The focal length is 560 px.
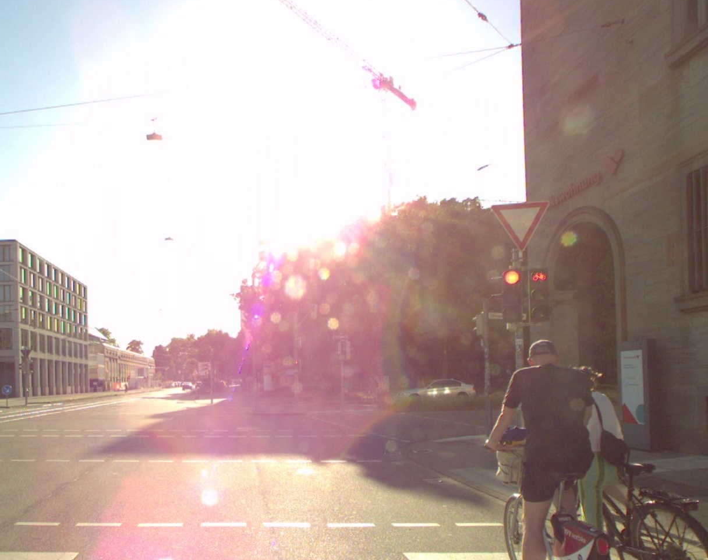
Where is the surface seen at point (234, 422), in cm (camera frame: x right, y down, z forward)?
(-447, 515, 2010)

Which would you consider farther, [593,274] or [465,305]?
[465,305]

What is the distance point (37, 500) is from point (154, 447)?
6.23 m

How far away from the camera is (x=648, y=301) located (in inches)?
461

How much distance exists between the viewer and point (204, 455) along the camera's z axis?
1132cm

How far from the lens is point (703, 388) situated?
10323mm

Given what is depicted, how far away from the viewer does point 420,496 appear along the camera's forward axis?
7749mm

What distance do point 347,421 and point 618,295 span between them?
1067 centimetres

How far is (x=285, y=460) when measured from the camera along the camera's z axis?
10.8 m

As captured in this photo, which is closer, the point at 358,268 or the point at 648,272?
the point at 648,272

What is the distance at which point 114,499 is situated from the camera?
21.9ft

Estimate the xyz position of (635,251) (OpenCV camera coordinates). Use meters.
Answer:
(5.03, -0.40, 12.16)

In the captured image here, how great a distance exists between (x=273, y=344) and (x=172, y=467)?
118 ft

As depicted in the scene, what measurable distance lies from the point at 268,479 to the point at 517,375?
5753 mm

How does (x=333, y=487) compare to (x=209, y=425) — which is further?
(x=209, y=425)

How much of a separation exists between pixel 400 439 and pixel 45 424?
12995 mm

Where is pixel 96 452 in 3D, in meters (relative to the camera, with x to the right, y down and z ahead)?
(-5.69, 3.68, 11.23)

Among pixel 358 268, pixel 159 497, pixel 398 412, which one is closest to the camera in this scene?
pixel 159 497

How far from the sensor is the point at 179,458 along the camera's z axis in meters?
10.8

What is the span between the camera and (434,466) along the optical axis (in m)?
10.4

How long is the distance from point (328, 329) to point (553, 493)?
40.1 meters

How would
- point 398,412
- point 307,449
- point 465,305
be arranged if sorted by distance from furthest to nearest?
1. point 465,305
2. point 398,412
3. point 307,449

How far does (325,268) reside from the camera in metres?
46.3
